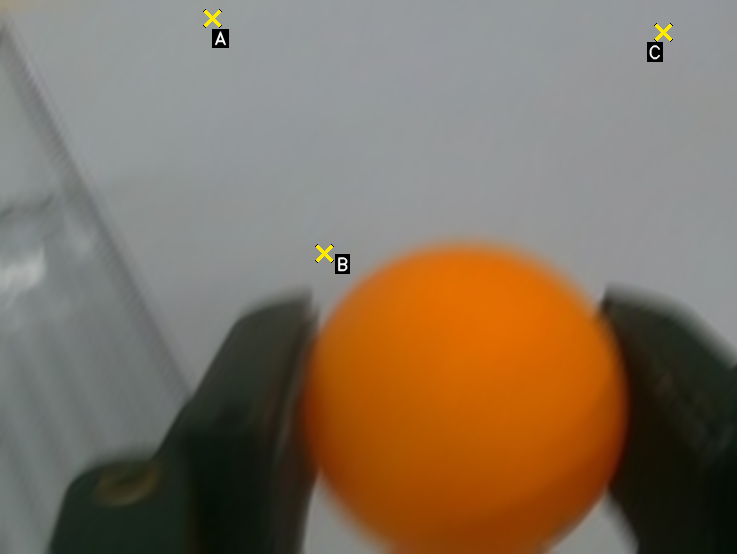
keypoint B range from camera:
10.2 inches
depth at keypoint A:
12.7 inches
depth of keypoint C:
14.5 inches
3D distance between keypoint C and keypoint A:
8.7 inches
